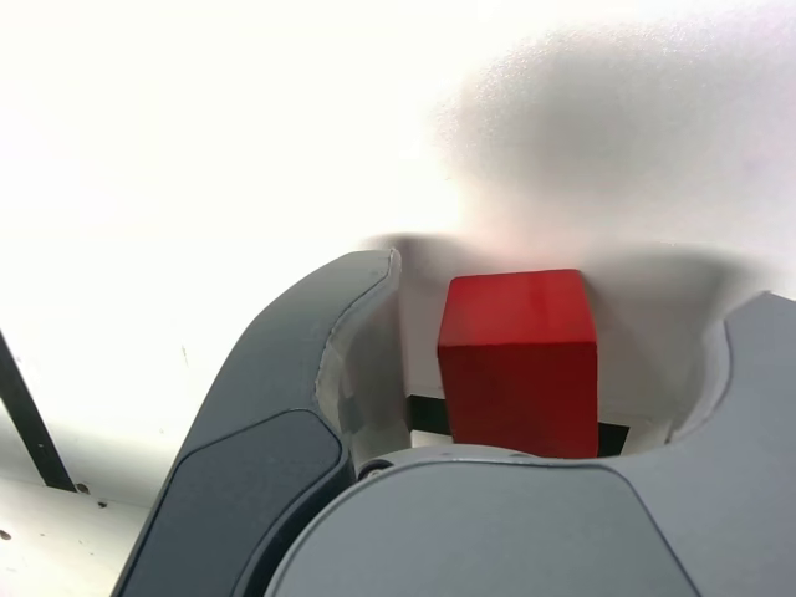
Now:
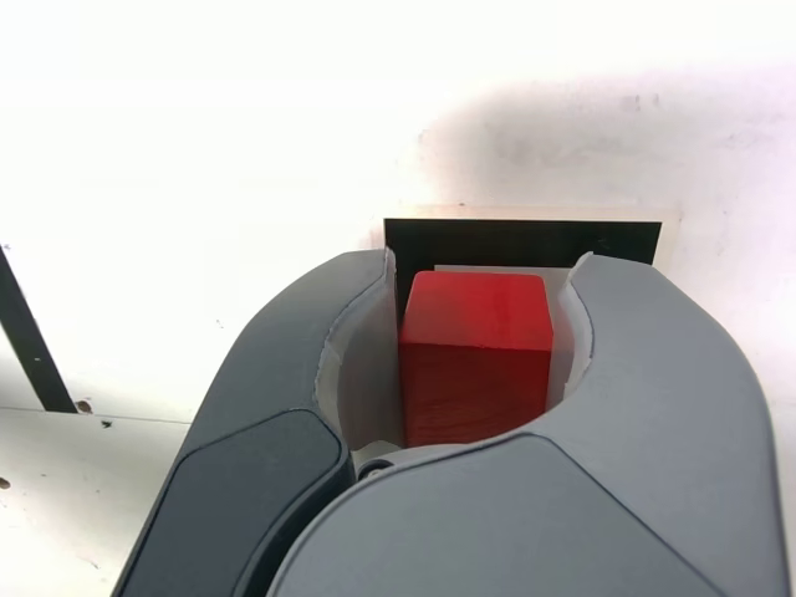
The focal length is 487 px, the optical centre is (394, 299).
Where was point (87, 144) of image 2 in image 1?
[92, 287]
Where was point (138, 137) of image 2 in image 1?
[139, 287]
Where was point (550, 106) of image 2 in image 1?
hidden
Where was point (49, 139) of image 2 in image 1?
[57, 278]
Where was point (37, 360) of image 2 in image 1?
[41, 446]
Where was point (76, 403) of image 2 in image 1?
[75, 484]
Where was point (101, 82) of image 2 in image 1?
[107, 240]
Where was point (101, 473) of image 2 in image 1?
[96, 540]
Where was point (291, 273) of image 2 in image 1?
hidden
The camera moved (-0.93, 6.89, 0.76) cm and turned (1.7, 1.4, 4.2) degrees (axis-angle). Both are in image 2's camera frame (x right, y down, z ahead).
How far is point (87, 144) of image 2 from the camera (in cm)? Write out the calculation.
Same point in image 1: (92, 287)
Lens distortion: small
With the camera's turn undone = (92, 287) rotated by (-1.7, -1.4, -4.2) degrees = (76, 324)
Disparity in y = 324 - 144 = 180 px
Pixels from centre = 324 - 299 = 25 px
Depth = (focal length * move down - pixels from centre * move ahead) / disparity = (487 * 6.89 - 25 * 0.76) / 180 = (3355.43 - 19) / 180 = 3336.43 / 180 = 18.5 cm
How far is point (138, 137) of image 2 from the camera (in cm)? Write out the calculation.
Same point in image 1: (139, 287)
Lens distortion: small
With the camera's turn undone = (139, 287) rotated by (-1.7, -1.4, -4.2) degrees = (124, 321)
Disparity in y = 321 - 137 = 184 px
Pixels from centre = 321 - 299 = 22 px
Depth = (focal length * move down - pixels from centre * move ahead) / disparity = (487 * 6.89 - 22 * 0.76) / 184 = (3355.43 - 16.72) / 184 = 3338.71 / 184 = 18.1 cm
